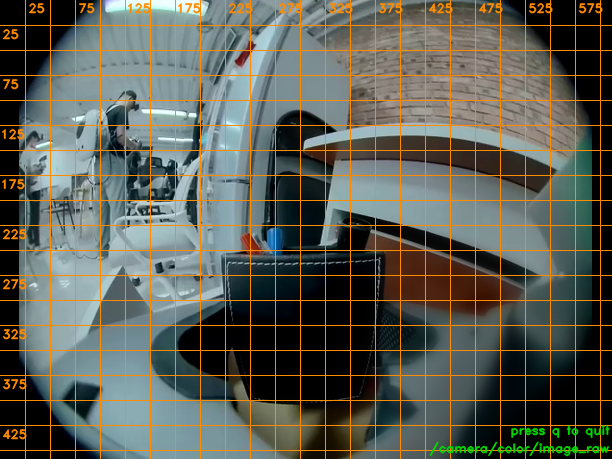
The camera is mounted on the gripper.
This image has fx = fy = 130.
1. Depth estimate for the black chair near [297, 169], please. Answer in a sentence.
The black chair near [297, 169] sits about 48.2 cm away.
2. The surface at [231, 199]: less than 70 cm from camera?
yep
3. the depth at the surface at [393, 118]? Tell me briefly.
52.4 cm or so.
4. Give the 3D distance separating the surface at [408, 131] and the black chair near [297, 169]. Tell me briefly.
Approximately 43.9 cm.
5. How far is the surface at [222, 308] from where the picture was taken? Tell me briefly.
About 7.6 cm.
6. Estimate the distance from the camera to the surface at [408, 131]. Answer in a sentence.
I'd estimate 8.3 cm.
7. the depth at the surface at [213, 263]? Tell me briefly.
Approximately 86.8 cm.
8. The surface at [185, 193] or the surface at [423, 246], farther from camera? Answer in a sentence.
That's the surface at [185, 193].
